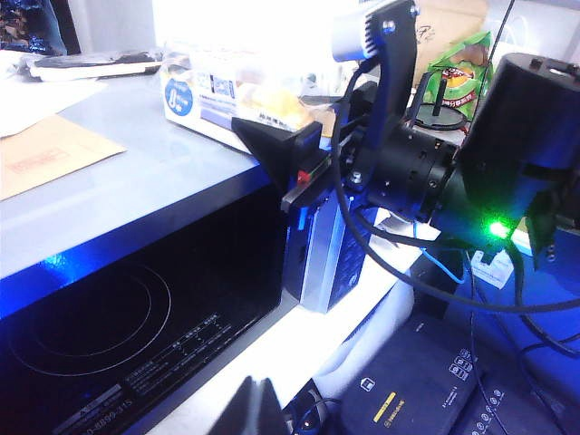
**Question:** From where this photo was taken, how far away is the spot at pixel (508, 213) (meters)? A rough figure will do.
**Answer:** The camera is 0.22 m from the spot at pixel (508, 213).

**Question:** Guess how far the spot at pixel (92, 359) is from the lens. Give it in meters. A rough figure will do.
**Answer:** About 0.40 m.

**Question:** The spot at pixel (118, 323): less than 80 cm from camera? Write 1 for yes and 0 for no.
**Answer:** 1

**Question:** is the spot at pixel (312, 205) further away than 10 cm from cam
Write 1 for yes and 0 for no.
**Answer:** 1

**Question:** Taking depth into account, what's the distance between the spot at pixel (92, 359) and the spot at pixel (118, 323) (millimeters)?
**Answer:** The distance is about 45 mm.

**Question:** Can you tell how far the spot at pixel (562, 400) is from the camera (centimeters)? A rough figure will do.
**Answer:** About 76 cm.

